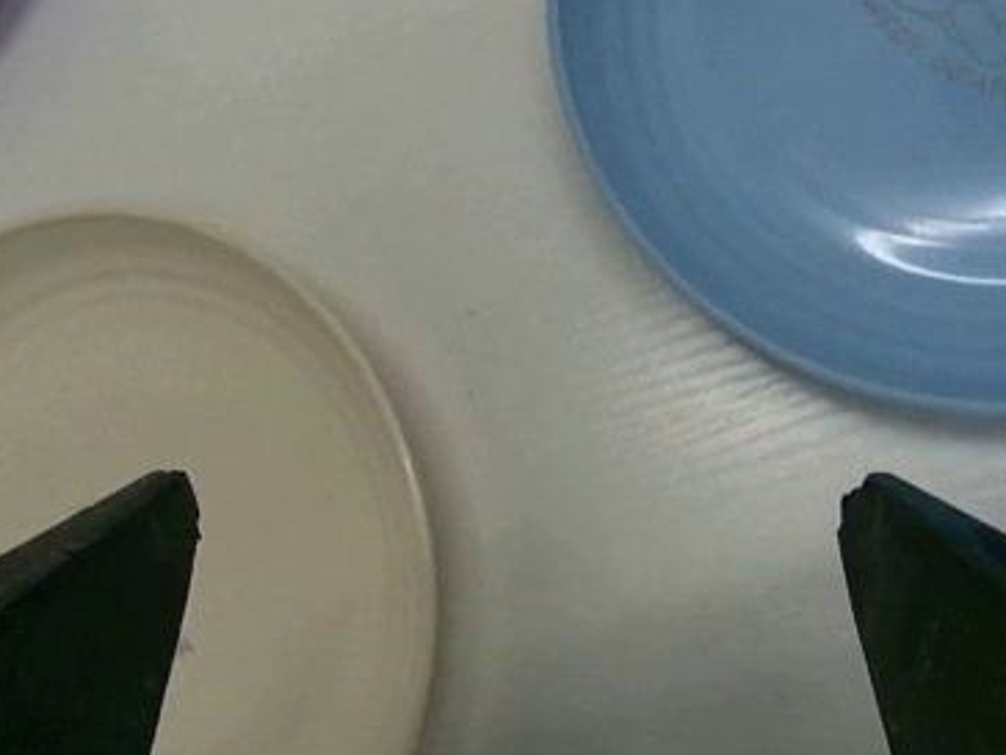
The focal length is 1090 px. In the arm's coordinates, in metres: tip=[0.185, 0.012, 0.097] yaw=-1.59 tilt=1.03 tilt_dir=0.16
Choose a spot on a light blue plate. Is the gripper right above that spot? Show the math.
Light blue plate: at (985, 20)
Going straight down, the gripper lands at: (659, 497)
Error right in the image ≈ 0.079 m
Error up in the image ≈ 0.107 m
Image right, in the arm's axes = (cos(yaw), sin(yaw)) = (cos(-1.59), sin(-1.59)) = (-0.019, -1.000)
Image up, in the arm's axes = (-sin(yaw), cos(yaw)) = (1.000, -0.019)
Move = error right · image right + error up · image up = 0.079 · (-0.019, -1.000) + 0.107 · (1.000, -0.019) = (0.105, -0.081) m
Target = tip + move = (0.185, 0.012) + (0.105, -0.081) = (0.290, -0.069) m
Length of the move = √(0.105² + (-0.081)²) = 0.133 m
Lined up (within 0.02 m)? 0.133 ≥ 0.02, so no
